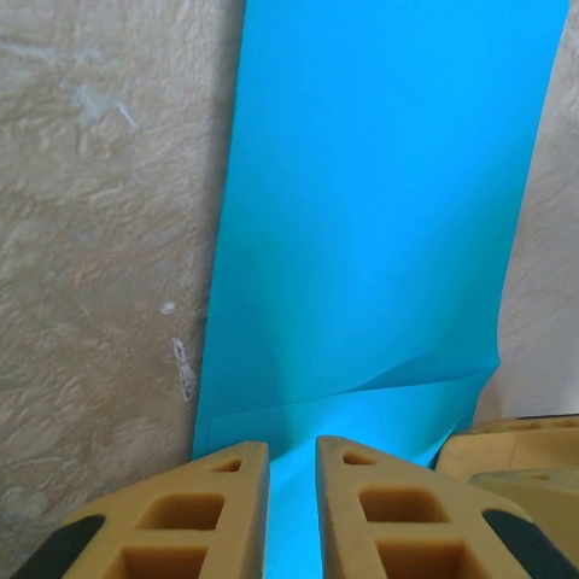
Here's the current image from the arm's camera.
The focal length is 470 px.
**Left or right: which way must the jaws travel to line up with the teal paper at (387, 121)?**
right

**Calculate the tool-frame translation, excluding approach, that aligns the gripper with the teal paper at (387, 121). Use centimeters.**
2.0 centimeters to the right; 6.0 centimeters up

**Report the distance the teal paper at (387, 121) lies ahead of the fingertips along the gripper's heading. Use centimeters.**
3.2 centimeters

